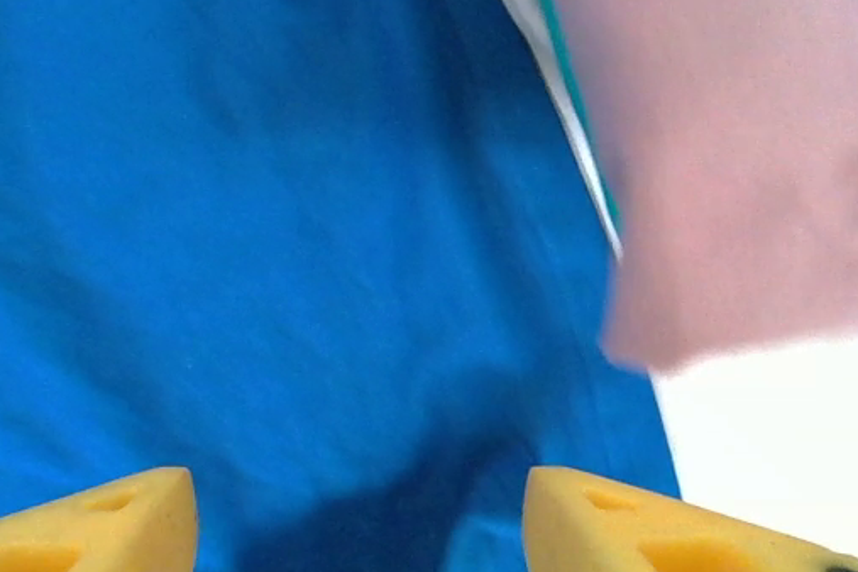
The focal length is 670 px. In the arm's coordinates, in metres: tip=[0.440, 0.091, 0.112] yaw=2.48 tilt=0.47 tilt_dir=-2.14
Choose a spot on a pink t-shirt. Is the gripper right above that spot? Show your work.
Pink t-shirt: pixel (728, 90)
Going straight down, the gripper lands at: (372, 380)
Offset right in the picture ≈ 0.060 m
Offset up in the picture ≈ 0.062 m
Picture right, in the arm's axes = (cos(yaw), sin(yaw)) = (cos(2.48), sin(2.48)) = (-0.789, 0.614)
Picture up, in the arm's axes = (-sin(yaw), cos(yaw)) = (-0.614, -0.789)
Move = offset right × picture right + offset up × picture up = 0.060 × (-0.789, 0.614) + 0.062 × (-0.614, -0.789) = (-0.085, -0.012) m
Target = tip + move = (0.440, 0.091) + (-0.085, -0.012) = (0.355, 0.079) m
Length of the move = √((-0.085)² + (-0.012)²) = 0.086 m
Lined up (within 0.02 m)? 0.086 ≥ 0.02, so no
